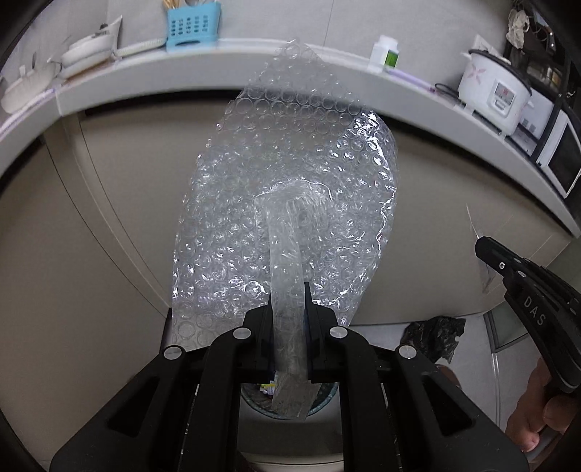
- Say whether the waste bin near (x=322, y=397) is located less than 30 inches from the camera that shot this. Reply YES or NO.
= YES.
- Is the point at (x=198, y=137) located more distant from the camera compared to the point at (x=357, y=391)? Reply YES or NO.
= YES.
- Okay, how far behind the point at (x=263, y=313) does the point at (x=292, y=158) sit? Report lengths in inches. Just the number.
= 2.3
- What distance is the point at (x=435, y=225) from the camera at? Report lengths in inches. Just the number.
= 12.8
